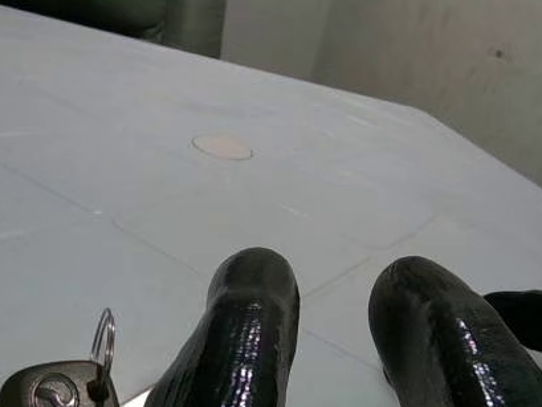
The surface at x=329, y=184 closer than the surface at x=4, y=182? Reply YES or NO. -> NO
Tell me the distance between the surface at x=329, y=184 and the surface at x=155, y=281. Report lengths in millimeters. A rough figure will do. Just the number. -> 211
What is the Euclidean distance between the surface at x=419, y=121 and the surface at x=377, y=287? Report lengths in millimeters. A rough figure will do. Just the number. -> 757
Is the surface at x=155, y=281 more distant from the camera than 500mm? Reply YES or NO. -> NO
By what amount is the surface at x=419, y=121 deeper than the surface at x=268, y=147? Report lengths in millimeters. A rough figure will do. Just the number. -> 338
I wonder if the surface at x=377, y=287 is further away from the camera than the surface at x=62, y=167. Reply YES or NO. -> NO
